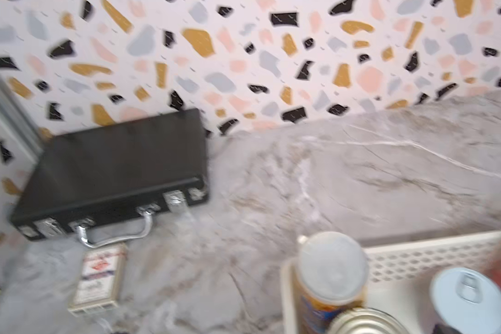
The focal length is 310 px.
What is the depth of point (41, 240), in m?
0.499
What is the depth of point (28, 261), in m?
0.481
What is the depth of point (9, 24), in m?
0.493
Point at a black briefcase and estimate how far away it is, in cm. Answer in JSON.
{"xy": [130, 169], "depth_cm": 50.7}
